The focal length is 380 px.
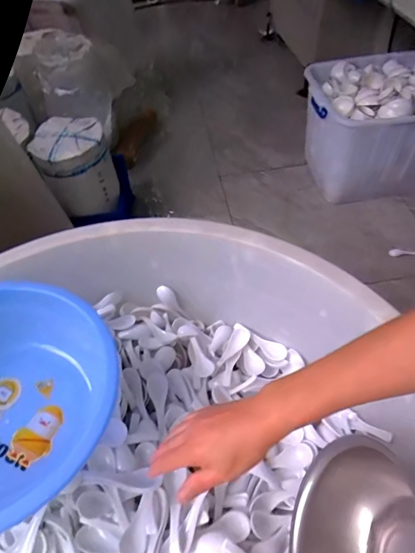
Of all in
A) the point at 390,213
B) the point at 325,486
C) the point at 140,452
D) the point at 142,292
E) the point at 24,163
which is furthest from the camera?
the point at 390,213

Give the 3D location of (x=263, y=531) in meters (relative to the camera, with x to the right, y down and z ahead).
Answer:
(0.081, 0.369, 0.556)

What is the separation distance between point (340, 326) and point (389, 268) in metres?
1.007

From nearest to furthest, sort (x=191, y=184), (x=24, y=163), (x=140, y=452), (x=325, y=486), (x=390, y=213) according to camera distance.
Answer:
(x=325, y=486)
(x=140, y=452)
(x=24, y=163)
(x=390, y=213)
(x=191, y=184)

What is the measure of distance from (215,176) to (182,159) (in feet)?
0.693

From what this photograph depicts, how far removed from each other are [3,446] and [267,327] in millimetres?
473

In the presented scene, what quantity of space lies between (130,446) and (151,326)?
236mm

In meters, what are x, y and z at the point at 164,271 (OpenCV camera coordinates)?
(-0.084, -0.010, 0.743)

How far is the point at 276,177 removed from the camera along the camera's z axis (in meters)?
1.816

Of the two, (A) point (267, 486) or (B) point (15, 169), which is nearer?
(A) point (267, 486)

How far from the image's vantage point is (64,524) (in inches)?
20.54

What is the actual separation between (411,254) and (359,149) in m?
0.466

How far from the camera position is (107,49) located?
73.01 inches

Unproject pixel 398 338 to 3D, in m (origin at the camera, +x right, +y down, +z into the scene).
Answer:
(0.154, 0.050, 0.310)

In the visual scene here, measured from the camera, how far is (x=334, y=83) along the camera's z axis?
1.509 meters

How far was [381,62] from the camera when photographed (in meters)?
1.597

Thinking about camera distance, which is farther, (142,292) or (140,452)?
(142,292)

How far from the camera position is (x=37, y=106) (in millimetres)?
1716

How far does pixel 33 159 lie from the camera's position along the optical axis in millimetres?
1289

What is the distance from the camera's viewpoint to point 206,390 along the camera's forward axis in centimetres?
67.5

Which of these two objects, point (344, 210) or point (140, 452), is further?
point (344, 210)

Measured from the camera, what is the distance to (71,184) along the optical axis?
131.9 cm

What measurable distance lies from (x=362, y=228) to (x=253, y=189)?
524mm
